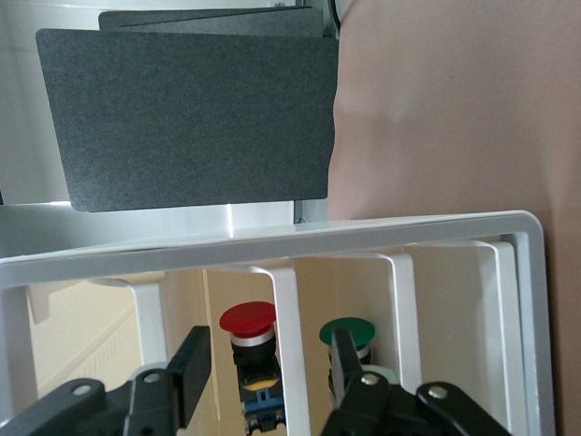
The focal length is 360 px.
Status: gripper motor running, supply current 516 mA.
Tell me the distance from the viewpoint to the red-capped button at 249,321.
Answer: I'd say 23.0 centimeters.
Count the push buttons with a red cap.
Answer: One
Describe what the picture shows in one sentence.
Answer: Black gripper fingers reach toward a pale divided tray holding a red-capped and a green-capped push button, with dark grey panels behind it.
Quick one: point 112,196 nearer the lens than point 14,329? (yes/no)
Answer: no
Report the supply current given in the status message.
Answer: The supply current is 516 mA.
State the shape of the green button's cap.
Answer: Round, like a mushroom
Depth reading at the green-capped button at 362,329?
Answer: Around 24.9 centimeters.
